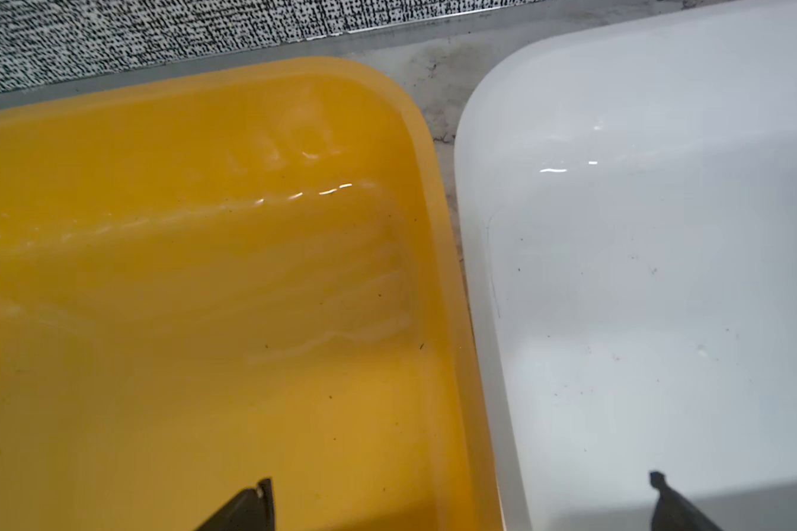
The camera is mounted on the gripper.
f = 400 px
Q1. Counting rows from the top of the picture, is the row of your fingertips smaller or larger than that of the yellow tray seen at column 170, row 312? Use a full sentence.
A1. The row number is larger for the fingertips.

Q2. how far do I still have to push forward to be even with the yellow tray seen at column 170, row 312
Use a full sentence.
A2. The fingertips would come level with the yellow tray seen at column 170, row 312 after a forward move of 114 millimeters.

